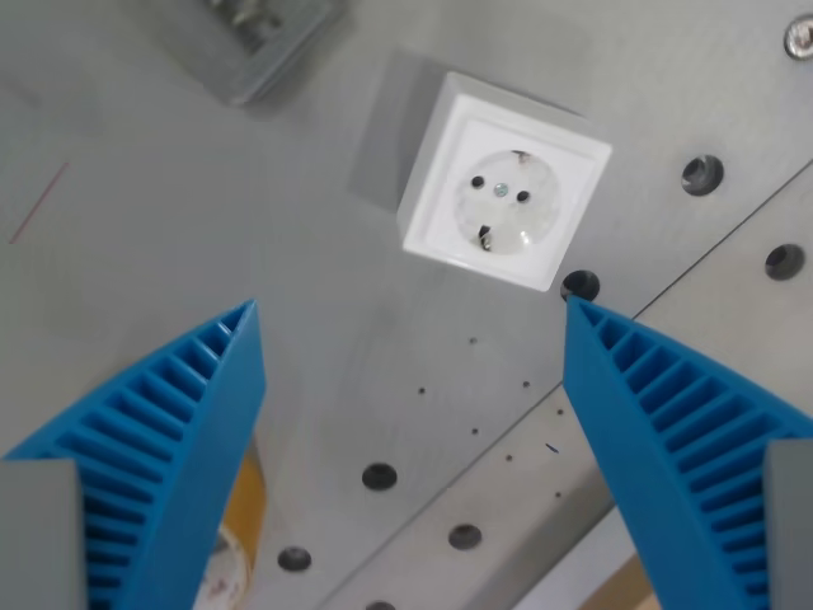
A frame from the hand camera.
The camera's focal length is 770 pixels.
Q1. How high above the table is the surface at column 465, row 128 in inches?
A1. Its height is 1.9 in.

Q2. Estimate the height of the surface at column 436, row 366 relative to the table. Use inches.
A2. It's 0.0 in up.

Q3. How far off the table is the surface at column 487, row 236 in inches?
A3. It's 1.6 in up.

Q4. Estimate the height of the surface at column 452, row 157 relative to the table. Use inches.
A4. It's 1.9 in up.

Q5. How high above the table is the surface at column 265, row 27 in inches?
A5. Its height is 0.6 in.

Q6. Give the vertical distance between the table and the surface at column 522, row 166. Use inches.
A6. Its height is 1.6 in.

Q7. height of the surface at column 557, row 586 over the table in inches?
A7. Its height is 0.7 in.

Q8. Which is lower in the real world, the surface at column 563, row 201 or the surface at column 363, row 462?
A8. The surface at column 363, row 462 is lower.

